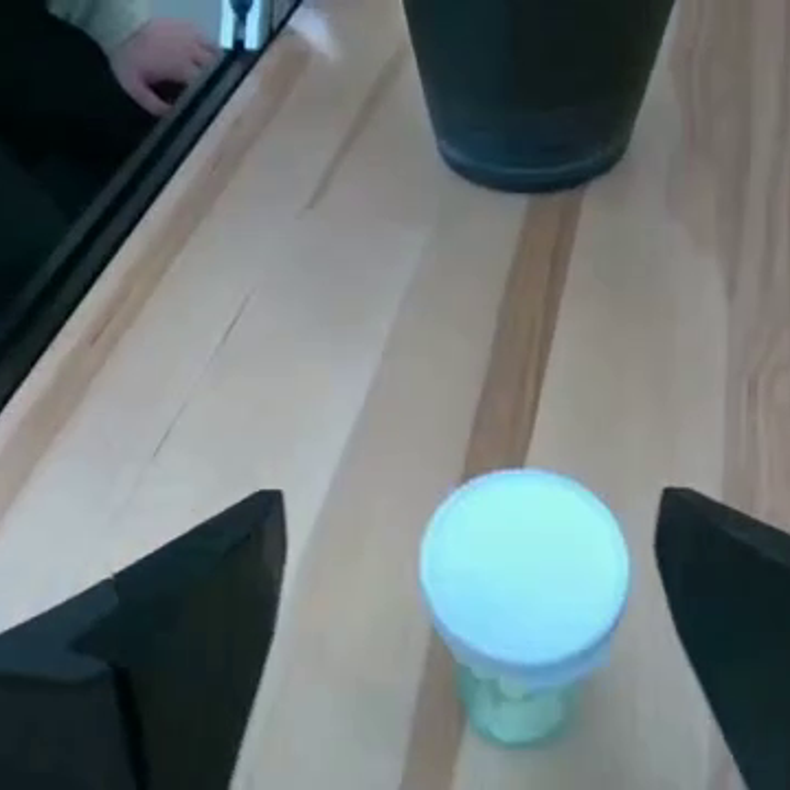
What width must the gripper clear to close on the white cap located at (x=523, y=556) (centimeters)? Approximately 2.5 centimeters.
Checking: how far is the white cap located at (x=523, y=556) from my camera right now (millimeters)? Approximately 89 millimeters.
